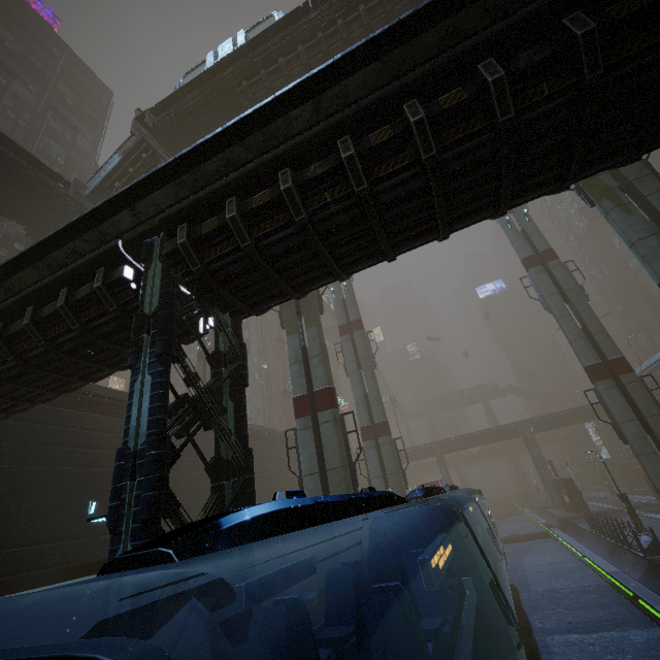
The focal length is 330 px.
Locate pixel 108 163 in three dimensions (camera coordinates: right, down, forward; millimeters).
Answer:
(-15658, -11789, 23359)

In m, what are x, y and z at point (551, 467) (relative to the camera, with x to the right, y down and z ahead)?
(29.56, 18.40, 44.09)

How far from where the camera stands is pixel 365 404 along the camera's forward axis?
84.2ft

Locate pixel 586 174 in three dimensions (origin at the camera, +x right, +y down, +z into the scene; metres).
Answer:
(5.51, -3.34, 7.10)

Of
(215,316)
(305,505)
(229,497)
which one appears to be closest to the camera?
(305,505)

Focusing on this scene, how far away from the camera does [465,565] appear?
6.90 m

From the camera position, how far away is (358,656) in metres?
2.96

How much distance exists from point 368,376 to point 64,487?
19509 millimetres

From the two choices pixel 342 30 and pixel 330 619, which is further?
pixel 342 30

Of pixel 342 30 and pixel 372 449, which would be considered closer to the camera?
pixel 342 30

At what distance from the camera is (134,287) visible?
8156 mm

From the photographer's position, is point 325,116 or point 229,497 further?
point 229,497

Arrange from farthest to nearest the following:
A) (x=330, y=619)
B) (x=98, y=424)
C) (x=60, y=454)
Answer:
(x=98, y=424) > (x=60, y=454) > (x=330, y=619)

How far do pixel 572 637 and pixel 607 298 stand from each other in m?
68.7

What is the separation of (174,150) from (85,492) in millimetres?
22937

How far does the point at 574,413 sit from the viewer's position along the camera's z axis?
4819 cm

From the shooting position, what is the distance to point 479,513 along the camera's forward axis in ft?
69.6

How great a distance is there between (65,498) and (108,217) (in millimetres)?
15251

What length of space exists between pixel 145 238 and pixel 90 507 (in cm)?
1557

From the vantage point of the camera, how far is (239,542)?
2.21 m

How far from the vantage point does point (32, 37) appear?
37.8 metres

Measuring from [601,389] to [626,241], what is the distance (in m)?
11.0

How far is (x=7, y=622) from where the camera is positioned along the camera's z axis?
41.4 feet
